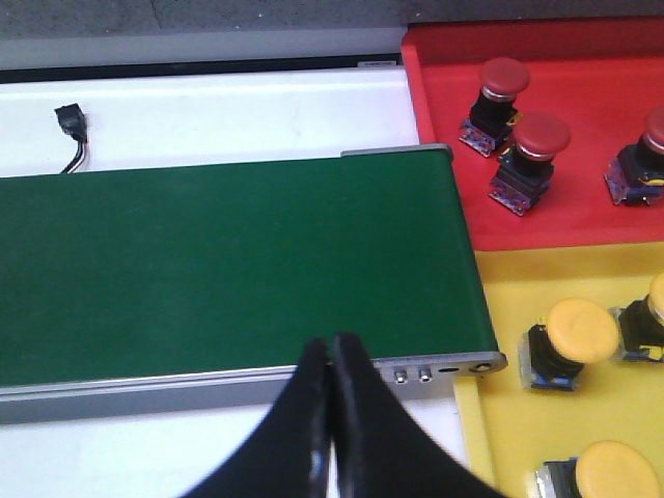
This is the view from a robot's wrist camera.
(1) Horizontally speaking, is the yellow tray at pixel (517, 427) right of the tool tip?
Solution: yep
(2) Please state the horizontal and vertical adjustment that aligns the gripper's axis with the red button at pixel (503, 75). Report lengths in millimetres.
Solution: It's 127 millimetres right and 49 millimetres up.
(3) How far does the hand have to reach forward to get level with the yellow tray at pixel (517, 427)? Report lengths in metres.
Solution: It's 0.165 metres.
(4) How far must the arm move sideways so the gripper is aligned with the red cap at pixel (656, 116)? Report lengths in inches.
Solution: Should be 8.9 inches right.
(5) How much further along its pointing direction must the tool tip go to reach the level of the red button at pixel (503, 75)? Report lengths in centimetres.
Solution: I'd say 31.0 centimetres.
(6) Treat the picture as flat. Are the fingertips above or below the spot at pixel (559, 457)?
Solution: In the picture, the fingertips are above the spot at pixel (559, 457).
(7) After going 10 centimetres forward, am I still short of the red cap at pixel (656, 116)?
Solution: yep
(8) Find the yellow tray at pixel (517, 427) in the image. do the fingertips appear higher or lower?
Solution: The fingertips are higher in the image.
